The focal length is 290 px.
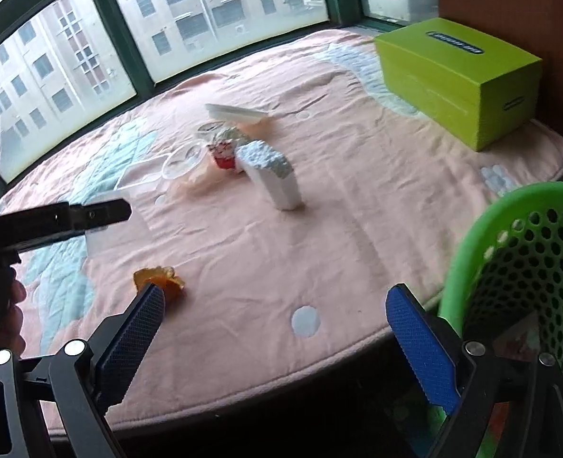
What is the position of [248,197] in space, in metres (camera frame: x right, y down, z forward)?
(-0.036, -0.034, 0.317)

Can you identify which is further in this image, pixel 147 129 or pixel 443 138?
pixel 147 129

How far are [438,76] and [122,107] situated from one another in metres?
0.756

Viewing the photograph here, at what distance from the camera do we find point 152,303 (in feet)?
0.338

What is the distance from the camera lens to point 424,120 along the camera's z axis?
327 mm

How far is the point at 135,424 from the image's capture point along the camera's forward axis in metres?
0.179

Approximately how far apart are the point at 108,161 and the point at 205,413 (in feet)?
1.618

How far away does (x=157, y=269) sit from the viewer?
254mm

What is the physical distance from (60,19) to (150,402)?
84.5 cm

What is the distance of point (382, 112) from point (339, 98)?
0.082 m

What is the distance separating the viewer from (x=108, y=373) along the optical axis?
0.223ft

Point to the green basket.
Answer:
[558, 326]

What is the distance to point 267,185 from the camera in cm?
26.5

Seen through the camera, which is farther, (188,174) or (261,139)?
(261,139)

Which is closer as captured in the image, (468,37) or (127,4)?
(468,37)

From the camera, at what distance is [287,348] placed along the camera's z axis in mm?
202

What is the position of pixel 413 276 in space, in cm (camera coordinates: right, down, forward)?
(10.1, 3.8, 20.9)

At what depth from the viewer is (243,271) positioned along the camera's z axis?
0.256 m
